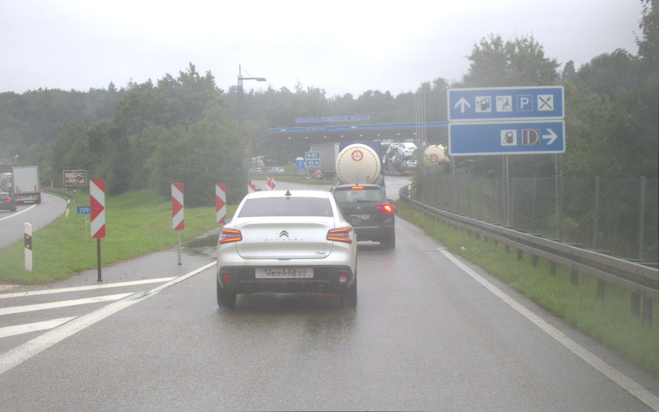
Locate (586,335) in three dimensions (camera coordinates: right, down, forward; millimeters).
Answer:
(2762, 1416, 12515)

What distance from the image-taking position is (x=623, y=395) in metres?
8.82

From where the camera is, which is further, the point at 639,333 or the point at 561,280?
the point at 561,280

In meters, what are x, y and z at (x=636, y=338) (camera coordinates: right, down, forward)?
(2.98, 1.31, 11.34)

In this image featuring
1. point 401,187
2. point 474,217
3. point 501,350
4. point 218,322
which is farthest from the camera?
point 401,187

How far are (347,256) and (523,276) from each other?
6652mm

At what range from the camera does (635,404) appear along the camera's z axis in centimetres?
840

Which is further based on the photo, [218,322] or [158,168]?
[158,168]

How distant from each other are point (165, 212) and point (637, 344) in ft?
51.0

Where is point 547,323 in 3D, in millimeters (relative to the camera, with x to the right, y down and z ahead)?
(2528, 1384, 13477)

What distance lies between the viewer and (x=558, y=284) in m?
17.4

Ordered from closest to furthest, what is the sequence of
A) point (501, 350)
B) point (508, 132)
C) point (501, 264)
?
point (501, 350) → point (501, 264) → point (508, 132)

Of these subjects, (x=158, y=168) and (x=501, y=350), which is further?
(x=158, y=168)

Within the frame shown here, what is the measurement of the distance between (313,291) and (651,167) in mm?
8496

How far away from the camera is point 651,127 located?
20.1 meters

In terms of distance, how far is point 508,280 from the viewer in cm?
1975

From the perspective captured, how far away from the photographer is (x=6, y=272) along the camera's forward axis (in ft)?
68.9

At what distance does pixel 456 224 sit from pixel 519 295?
2299 cm

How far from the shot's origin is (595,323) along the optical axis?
12.6 metres

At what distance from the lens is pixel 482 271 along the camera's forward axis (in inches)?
844

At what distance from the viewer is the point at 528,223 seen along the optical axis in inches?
1028

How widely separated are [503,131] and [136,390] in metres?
37.9

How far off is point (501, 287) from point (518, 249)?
23.4ft
